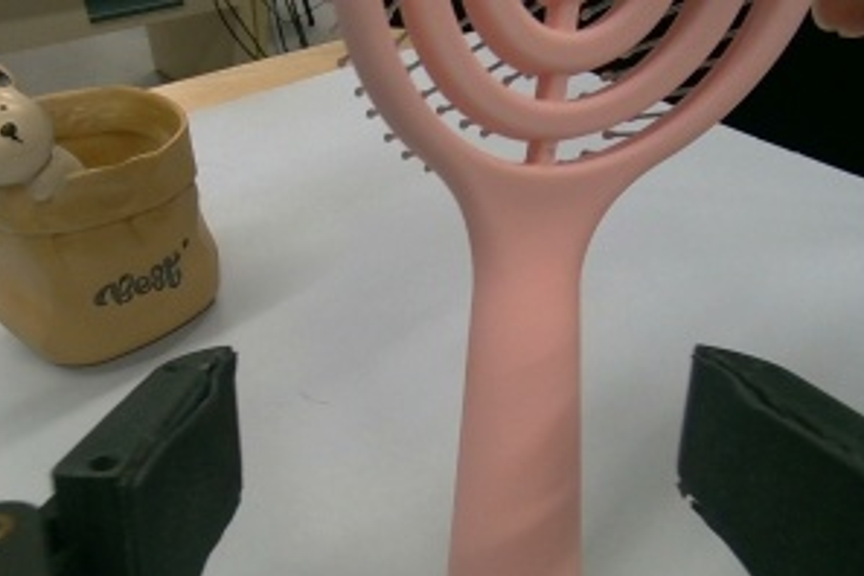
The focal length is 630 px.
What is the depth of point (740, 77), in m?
0.099
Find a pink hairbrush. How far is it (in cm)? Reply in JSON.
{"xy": [685, 50], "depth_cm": 9.5}
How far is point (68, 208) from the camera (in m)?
0.196
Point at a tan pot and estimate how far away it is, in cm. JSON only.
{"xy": [103, 254], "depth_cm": 21.1}
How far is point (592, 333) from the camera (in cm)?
26.9
